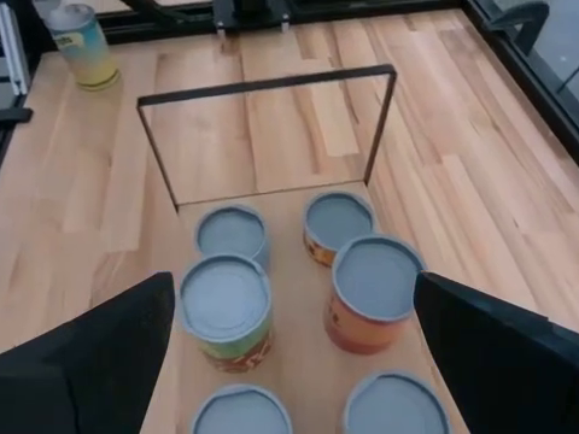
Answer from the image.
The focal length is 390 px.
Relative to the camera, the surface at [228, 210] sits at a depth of 36 centimeters.
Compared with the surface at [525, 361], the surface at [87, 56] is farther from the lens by 46 centimeters.
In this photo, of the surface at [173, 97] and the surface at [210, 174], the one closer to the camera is the surface at [173, 97].
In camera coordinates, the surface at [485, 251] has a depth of 42 centimeters.
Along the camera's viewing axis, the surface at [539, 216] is 45 centimeters out.
